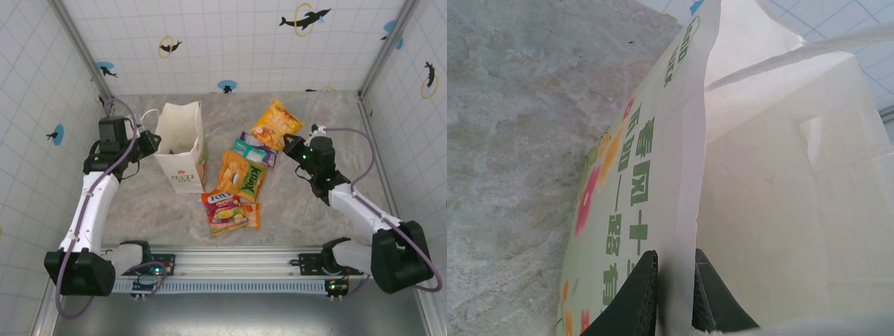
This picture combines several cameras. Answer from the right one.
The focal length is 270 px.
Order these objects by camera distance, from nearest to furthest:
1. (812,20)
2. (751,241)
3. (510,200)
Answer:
(751,241) < (510,200) < (812,20)

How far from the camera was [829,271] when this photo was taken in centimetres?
17.1

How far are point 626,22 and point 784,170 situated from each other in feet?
1.214

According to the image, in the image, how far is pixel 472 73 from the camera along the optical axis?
0.302 meters

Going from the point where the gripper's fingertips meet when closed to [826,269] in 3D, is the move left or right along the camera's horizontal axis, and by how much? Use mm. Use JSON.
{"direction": "right", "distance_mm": 99}

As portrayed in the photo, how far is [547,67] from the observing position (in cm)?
35.0

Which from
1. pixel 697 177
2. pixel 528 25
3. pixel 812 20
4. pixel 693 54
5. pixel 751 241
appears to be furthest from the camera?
pixel 812 20

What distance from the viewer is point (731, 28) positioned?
145 millimetres

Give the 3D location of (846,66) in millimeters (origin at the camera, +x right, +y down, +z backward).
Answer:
(116, -67, -177)

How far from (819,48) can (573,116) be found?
0.925 feet

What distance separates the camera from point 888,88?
27.79 inches

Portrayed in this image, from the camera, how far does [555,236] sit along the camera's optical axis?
0.298 m

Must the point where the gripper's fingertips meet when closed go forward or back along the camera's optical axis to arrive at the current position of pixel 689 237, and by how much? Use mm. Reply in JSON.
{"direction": "back", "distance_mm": 17}

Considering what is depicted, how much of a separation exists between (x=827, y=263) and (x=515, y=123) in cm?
32.8

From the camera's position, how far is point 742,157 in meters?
0.242

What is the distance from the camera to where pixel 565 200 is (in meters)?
0.315

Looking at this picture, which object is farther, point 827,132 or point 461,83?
point 461,83

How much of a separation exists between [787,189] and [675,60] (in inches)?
5.44

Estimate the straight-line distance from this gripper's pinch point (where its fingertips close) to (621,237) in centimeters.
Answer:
4.5

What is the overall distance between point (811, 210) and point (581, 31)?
0.379 meters

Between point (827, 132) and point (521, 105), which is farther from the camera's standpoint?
point (521, 105)

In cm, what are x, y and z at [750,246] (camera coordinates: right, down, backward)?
(6.7, 6.3, -22.6)

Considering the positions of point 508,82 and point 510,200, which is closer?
point 510,200

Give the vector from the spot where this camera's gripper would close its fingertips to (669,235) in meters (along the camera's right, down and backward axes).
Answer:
(-0.002, -0.011, 0.006)

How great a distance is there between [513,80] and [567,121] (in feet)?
0.248

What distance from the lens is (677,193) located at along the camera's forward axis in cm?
9.0

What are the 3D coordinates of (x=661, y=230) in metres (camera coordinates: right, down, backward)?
(-0.003, 0.021, -0.094)
